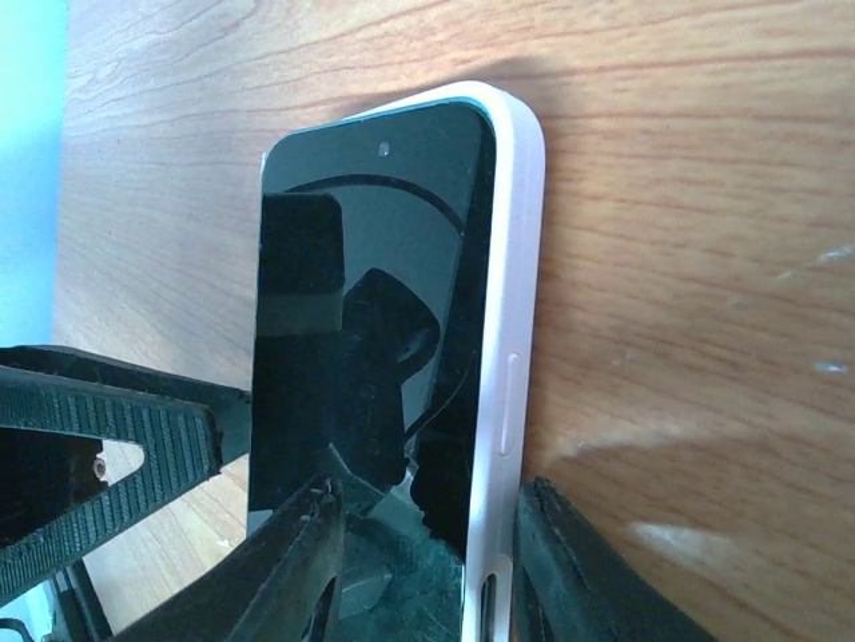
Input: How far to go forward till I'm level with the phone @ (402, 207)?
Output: About 0.031 metres.
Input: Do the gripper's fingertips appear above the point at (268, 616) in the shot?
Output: Yes.
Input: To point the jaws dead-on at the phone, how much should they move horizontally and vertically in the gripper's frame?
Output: Left by 0.007 metres, then up by 0.045 metres.
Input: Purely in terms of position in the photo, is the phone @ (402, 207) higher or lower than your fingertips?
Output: Higher.
